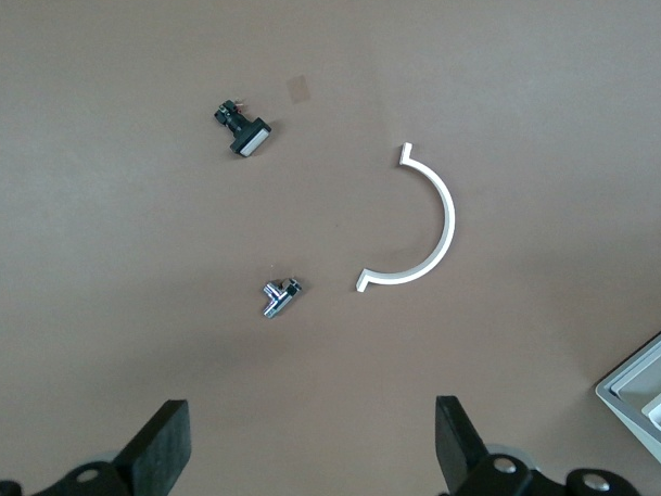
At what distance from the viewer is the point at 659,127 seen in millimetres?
511

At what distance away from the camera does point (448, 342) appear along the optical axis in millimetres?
565

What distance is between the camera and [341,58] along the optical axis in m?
0.508

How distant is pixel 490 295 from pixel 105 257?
50.9 centimetres

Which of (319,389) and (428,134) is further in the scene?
(319,389)

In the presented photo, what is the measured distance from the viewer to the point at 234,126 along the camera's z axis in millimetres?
509

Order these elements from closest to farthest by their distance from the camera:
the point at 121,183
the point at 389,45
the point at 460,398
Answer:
the point at 389,45, the point at 121,183, the point at 460,398

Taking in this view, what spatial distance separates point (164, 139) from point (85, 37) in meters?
0.149

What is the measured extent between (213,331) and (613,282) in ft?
1.768

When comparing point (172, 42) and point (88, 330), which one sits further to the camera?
point (88, 330)

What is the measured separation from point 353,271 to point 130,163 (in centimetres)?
31.4

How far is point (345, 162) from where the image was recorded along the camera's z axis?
528mm

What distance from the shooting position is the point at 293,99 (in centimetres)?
51.7

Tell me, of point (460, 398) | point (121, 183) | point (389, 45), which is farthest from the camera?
point (460, 398)

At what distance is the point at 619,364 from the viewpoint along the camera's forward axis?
565 mm

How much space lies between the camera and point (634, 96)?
0.506m

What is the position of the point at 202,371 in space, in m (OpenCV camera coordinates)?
(-0.175, 0.170, 0.578)

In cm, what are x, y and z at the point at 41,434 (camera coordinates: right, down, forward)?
(-40.7, 26.4, 59.9)

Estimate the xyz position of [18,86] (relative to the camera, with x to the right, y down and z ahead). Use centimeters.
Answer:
(-38.1, -19.8, 52.1)

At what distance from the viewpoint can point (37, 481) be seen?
2.002ft

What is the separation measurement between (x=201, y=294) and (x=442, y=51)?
0.432 m

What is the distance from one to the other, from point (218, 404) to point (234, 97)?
0.410 meters

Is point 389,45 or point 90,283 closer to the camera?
point 389,45
